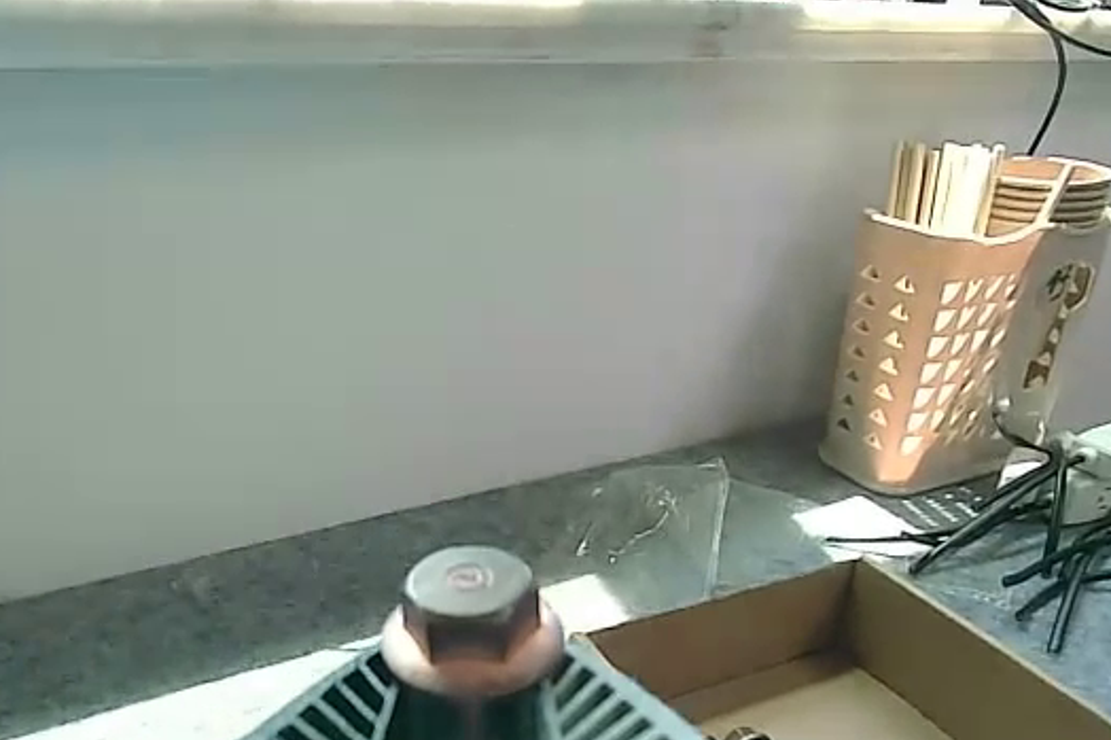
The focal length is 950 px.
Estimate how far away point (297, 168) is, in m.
0.44
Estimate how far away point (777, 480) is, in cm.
60.2
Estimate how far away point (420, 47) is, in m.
0.40
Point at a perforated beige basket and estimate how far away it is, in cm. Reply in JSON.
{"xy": [959, 319], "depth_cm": 53.4}
